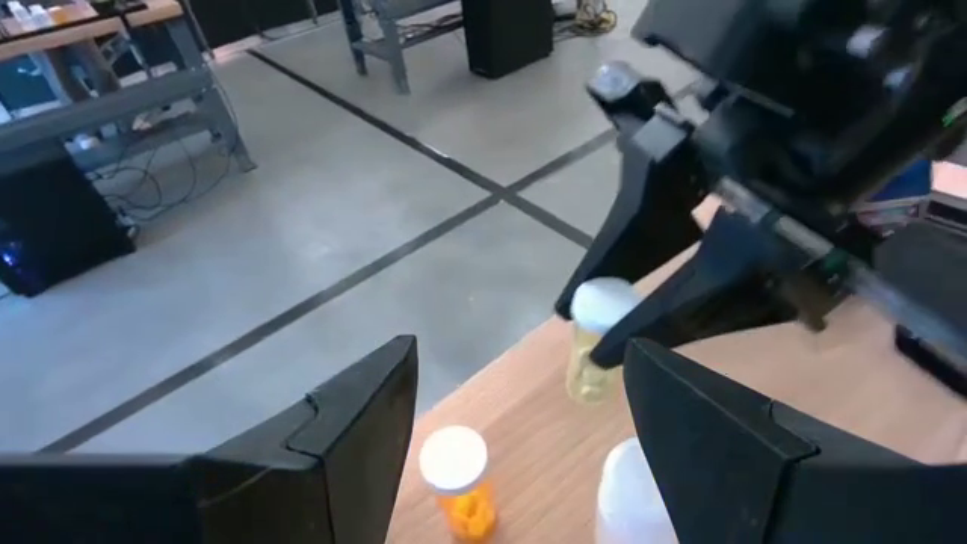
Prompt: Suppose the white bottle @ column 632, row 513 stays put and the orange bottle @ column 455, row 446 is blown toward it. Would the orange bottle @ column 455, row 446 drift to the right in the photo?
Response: yes

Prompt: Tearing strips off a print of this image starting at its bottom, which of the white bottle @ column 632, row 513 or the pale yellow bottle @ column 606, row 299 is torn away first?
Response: the white bottle

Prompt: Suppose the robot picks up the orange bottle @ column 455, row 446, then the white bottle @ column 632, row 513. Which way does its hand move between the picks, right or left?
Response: right

